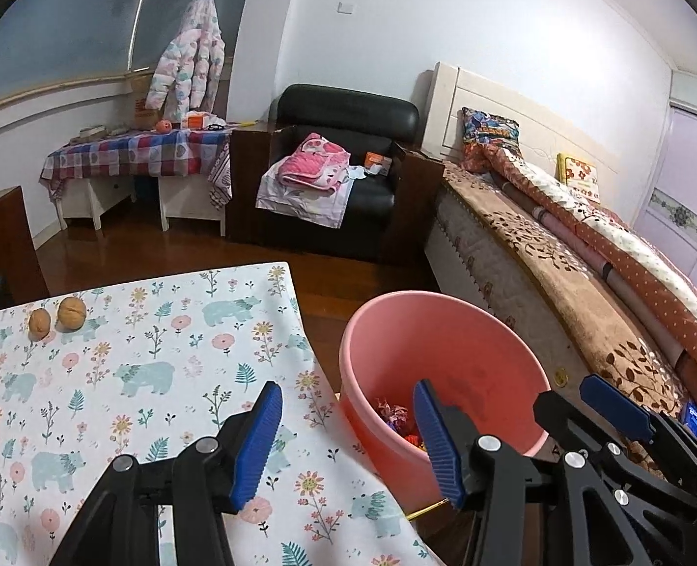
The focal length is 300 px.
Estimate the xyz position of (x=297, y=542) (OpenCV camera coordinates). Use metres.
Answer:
(-0.034, 0.168, 0.142)

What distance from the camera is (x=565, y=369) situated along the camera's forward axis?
453 mm

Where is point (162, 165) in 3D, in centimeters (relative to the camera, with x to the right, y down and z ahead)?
(-85.7, -56.9, 114.3)

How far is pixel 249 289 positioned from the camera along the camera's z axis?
1.141 ft

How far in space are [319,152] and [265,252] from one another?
1.730ft

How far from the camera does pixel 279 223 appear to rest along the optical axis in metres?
1.313

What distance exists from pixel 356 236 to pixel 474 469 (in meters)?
1.292

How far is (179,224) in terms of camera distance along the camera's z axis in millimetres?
1474

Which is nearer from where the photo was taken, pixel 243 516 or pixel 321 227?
pixel 243 516

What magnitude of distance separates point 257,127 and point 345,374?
1.340 meters

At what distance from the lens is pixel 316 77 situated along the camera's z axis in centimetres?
154.0

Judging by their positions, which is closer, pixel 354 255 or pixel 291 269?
pixel 291 269

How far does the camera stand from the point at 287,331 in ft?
0.981

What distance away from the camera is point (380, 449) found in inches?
7.96

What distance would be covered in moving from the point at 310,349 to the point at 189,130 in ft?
4.409

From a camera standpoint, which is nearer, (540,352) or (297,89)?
(540,352)

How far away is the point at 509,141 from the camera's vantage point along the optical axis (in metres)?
1.452

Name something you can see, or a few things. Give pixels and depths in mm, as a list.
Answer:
- bed (574, 272): 595 mm
- checked side table (136, 154): 1092 mm
- black armchair (367, 201): 1236 mm
- floral bear tablecloth (166, 370): 237 mm
- pink bucket (481, 341): 348 mm
